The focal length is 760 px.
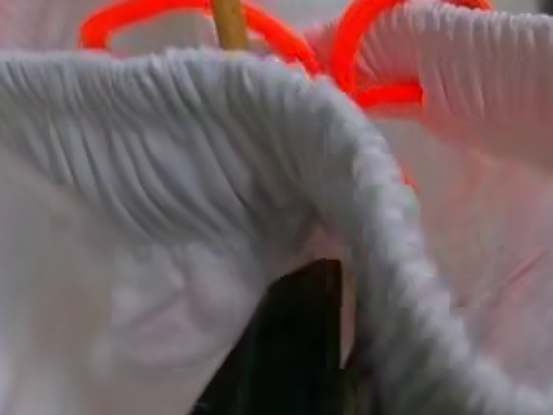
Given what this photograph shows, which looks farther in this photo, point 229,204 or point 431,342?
point 229,204

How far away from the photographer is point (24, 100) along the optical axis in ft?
0.29

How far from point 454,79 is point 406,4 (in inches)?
0.51

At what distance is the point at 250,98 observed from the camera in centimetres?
7.5

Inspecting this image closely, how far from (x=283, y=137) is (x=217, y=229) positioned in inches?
0.89

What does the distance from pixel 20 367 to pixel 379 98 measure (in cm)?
14.2

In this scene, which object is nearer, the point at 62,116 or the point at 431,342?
the point at 431,342

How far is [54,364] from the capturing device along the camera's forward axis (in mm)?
216

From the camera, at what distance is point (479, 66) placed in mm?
100

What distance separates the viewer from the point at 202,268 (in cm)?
10.3

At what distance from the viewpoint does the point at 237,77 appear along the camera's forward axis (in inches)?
2.92

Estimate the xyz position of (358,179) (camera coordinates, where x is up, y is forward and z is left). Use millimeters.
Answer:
(2, 67, -7)

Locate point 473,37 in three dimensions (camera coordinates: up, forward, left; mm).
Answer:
(23, 99, -26)

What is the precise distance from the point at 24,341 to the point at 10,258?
0.077 feet

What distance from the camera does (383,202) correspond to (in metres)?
0.07

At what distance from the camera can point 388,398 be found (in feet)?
0.22

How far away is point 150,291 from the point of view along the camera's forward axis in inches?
4.35

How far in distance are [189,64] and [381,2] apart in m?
0.04

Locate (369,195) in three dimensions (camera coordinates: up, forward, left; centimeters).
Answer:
(0.1, 6.6, -0.8)

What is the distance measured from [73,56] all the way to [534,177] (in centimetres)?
5.8
